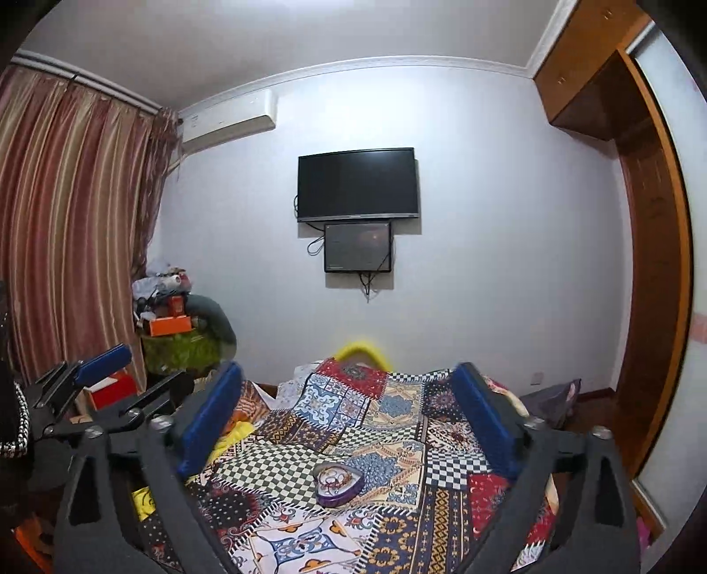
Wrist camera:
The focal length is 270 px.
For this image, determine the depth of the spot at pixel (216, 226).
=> Approximately 183 cm
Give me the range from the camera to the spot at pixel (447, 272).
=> Approximately 153 cm
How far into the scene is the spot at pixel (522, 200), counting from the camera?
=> Approximately 138 cm
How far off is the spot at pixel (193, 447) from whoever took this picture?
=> Approximately 8 cm
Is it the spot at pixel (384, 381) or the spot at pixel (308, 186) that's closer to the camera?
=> The spot at pixel (384, 381)
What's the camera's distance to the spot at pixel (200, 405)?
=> Approximately 9 cm
